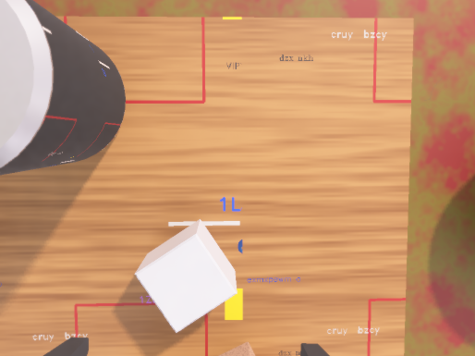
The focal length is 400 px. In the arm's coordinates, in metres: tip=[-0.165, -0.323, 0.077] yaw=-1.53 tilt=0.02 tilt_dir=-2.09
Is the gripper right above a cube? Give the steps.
Cube: at (188, 276)
Where the gripper would land: (202, 294)
Offset right in the image ~ -0.008 m
Offset up in the image ~ 0.009 m
Image right, in the arm's axes = (cos(yaw), sin(yaw)) = (cos(-1.53), sin(-1.53)) = (0.041, -0.999)
Image up, in the arm's axes = (-sin(yaw), cos(yaw)) = (0.999, 0.041)
Move = offset right * image right + offset up * image up = -0.008 * (0.041, -0.999) + 0.009 * (0.999, 0.041) = (0.009, 0.008) m
Target = tip + move = (-0.165, -0.323) + (0.009, 0.008) = (-0.156, -0.315) m
Length of the move = sqrt(0.009**2 + 0.008**2) = 0.012 m
Lined up (within 0.02 m)? 0.012 < 0.02, so yes
